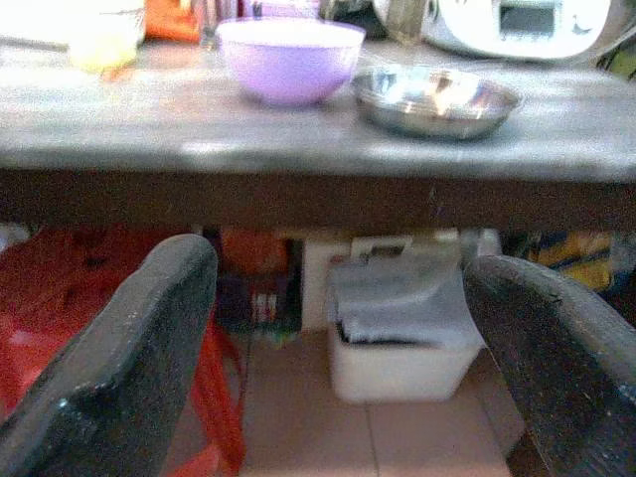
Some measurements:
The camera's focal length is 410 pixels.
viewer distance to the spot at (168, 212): 33.9 cm
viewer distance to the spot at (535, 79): 60.9 cm
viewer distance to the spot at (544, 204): 36.3 cm
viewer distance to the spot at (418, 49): 76.9 cm
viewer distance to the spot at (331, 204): 34.9 cm
